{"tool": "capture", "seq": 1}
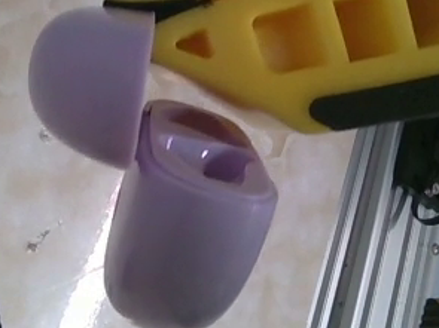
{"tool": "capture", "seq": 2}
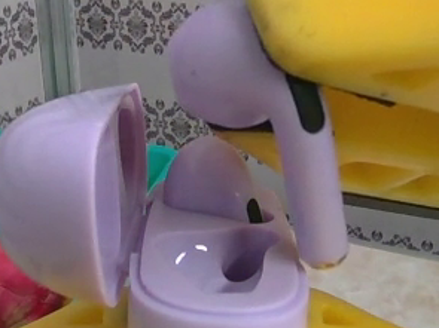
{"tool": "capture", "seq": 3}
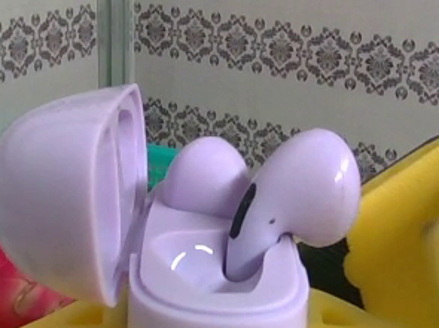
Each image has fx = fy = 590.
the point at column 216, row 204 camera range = 82 mm
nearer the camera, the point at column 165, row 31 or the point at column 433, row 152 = The point at column 433, row 152
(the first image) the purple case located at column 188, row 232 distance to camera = 79 mm
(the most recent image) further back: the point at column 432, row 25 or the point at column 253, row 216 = The point at column 432, row 25
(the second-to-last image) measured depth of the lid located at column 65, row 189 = 63 mm
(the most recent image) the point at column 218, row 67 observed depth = 759 mm
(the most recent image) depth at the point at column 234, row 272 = 73 mm
